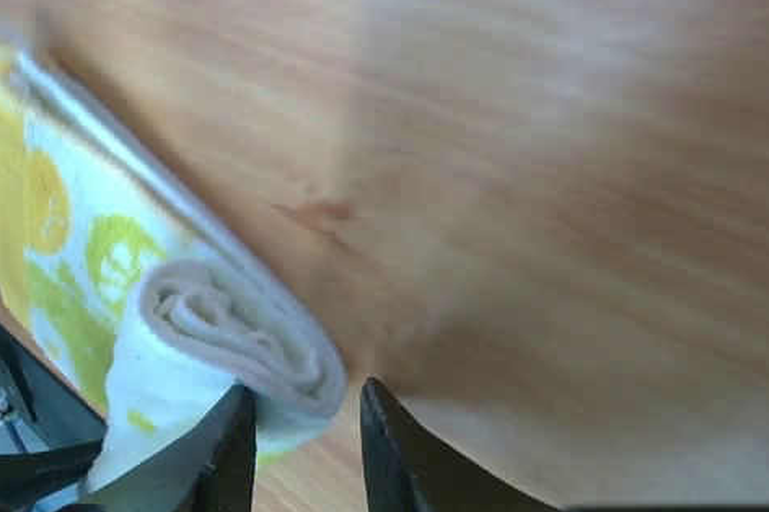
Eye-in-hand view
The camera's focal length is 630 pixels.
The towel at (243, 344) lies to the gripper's left.
